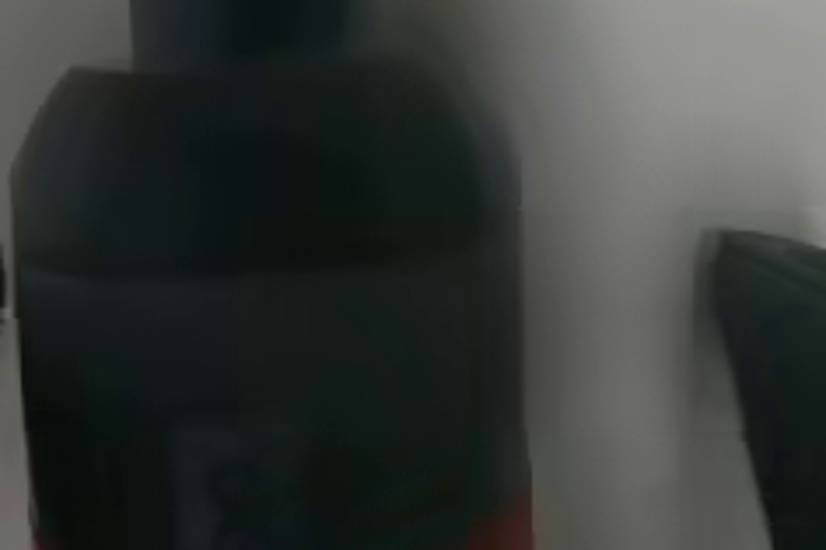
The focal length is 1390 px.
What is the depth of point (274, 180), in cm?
8.1
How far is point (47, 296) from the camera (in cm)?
8.6
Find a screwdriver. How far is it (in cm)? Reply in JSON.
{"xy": [278, 471], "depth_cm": 8.0}
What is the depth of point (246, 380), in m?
0.080
